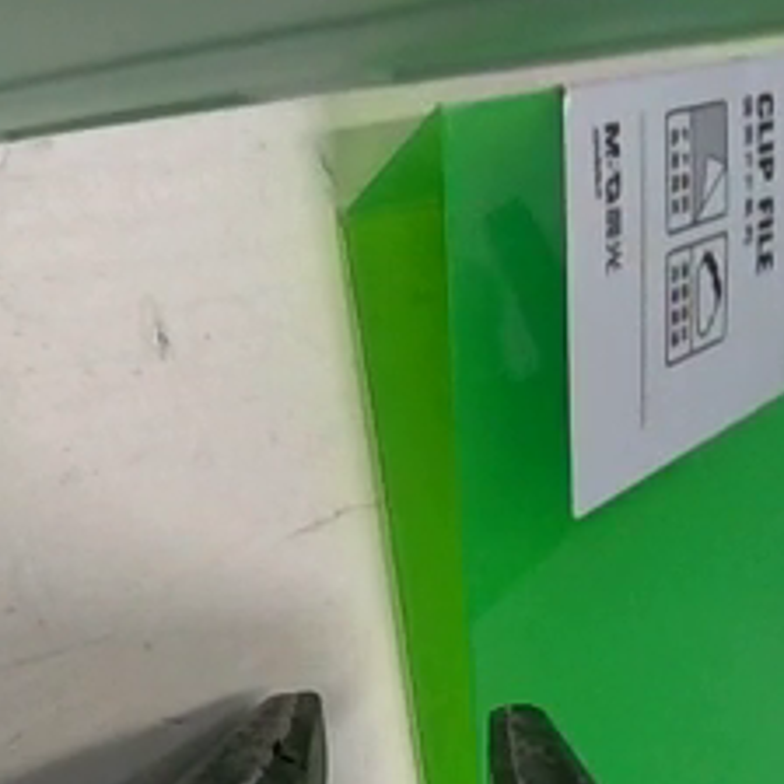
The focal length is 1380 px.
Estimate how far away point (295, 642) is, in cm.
15.2
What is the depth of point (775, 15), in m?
0.06
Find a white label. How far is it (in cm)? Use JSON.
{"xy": [680, 159], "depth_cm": 18.6}
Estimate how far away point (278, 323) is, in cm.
14.5
